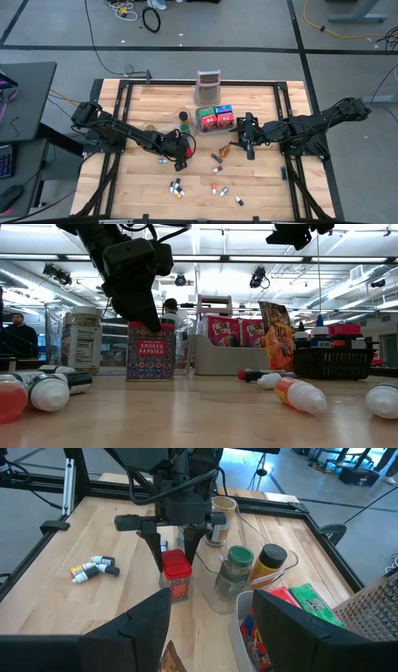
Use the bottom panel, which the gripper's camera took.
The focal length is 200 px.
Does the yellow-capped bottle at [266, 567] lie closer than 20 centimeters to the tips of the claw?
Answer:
nope
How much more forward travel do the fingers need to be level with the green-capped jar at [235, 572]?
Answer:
228 millimeters
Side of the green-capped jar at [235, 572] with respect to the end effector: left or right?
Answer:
right
